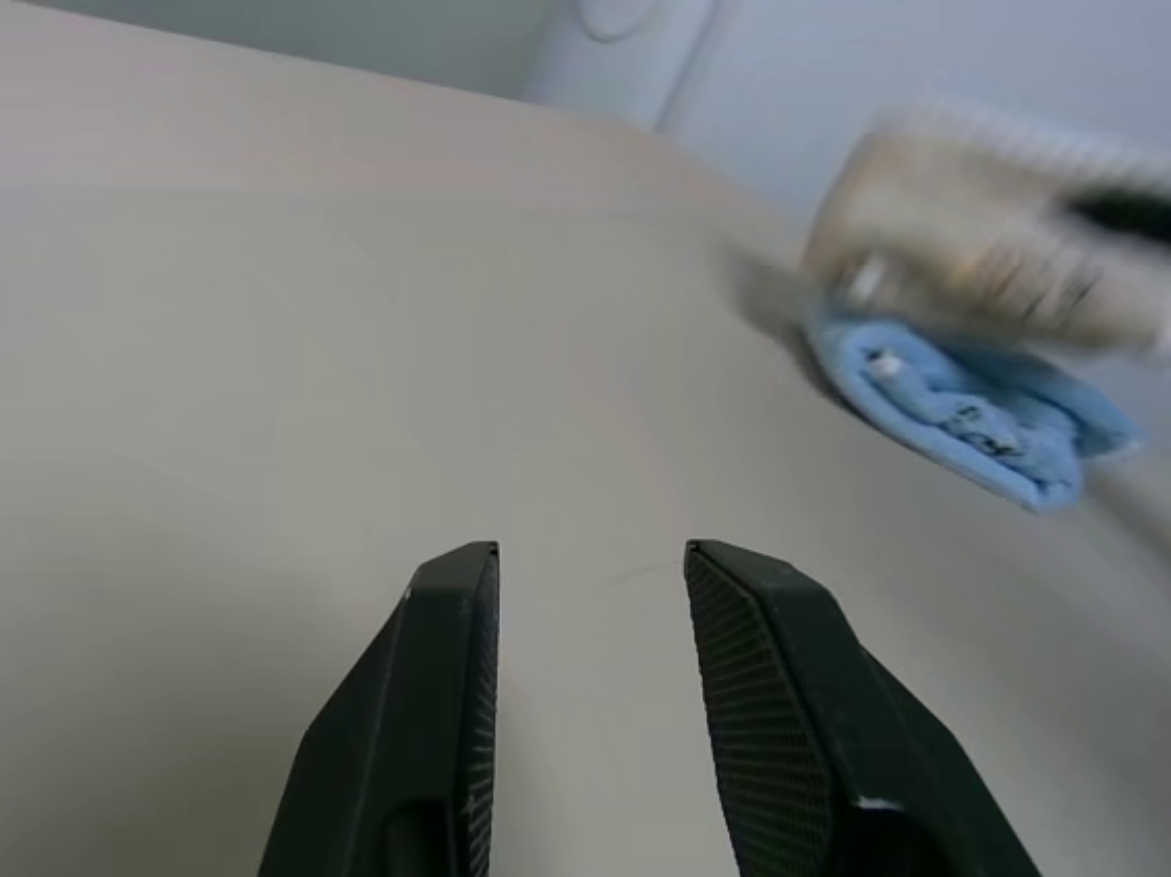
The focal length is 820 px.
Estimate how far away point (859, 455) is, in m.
0.37
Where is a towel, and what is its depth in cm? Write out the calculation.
Position in the image: (993, 413)
Endpoints: (818, 320), (1082, 459)
Apparent size = √((1082 − 818)² + (459 − 320)²) = 298 px
Actual size ≈ 15.1 cm
Depth = focal length × actual size / apparent size = 820 × 15.1 / 298 = 41.6 cm
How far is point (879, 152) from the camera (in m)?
0.39
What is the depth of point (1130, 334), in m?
0.34
